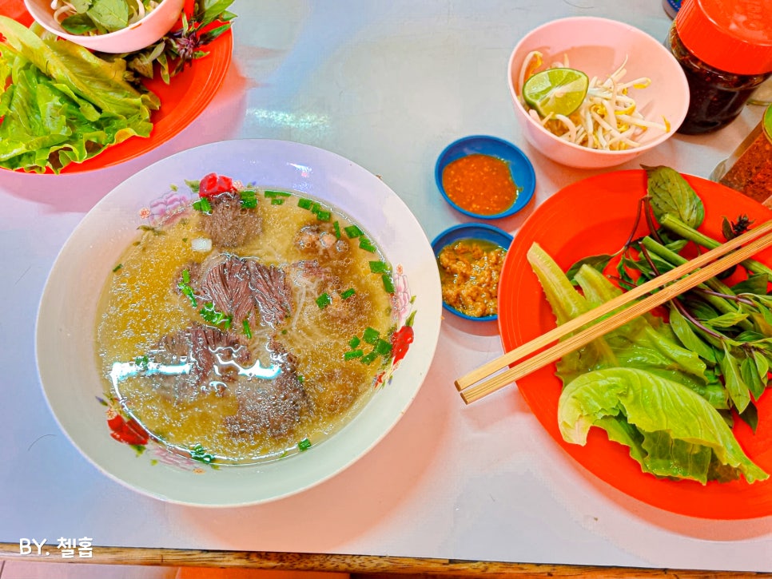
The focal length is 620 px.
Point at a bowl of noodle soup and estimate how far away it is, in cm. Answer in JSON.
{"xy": [237, 321], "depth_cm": 35.7}
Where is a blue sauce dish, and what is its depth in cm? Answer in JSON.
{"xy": [487, 188], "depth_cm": 39.4}
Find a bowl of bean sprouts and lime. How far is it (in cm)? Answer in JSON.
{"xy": [594, 92], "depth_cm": 39.0}
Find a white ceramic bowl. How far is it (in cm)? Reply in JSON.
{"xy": [106, 251], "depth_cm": 35.5}
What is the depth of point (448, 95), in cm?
43.3
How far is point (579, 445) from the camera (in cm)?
30.8
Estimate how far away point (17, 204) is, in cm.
39.4
